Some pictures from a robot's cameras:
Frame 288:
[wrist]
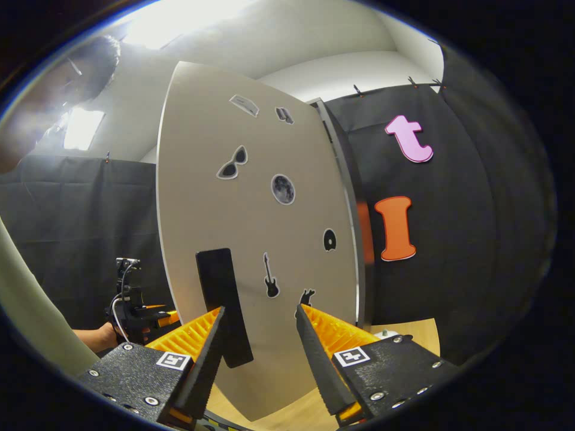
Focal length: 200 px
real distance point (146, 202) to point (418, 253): 143.4 cm
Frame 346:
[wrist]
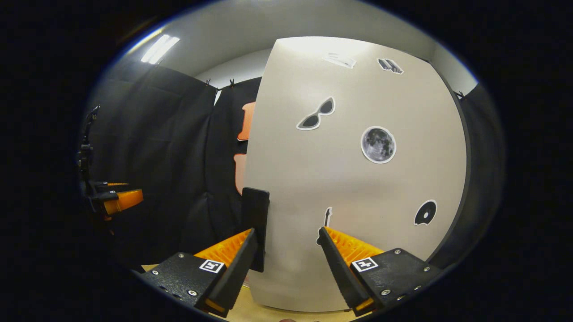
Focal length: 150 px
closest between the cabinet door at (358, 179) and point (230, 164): The cabinet door at (358, 179)
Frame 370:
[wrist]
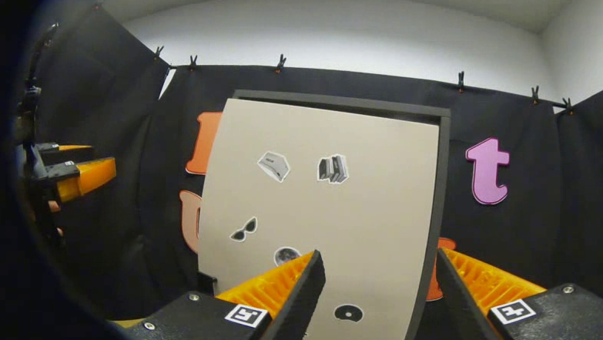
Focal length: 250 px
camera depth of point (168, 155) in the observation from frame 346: 65.9 cm
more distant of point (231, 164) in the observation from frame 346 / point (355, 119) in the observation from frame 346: Point (231, 164) in the observation from frame 346
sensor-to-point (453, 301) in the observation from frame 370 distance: 8.9 cm
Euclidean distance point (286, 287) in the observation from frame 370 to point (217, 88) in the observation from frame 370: 86.8 cm
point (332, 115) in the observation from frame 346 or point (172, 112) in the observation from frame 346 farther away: Point (172, 112) in the observation from frame 346
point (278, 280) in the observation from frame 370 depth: 11.9 cm
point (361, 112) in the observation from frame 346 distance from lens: 14.1 cm
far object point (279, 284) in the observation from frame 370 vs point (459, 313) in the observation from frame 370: Point (279, 284) in the observation from frame 370
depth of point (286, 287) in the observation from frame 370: 11.8 cm
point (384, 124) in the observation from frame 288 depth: 69.4 cm
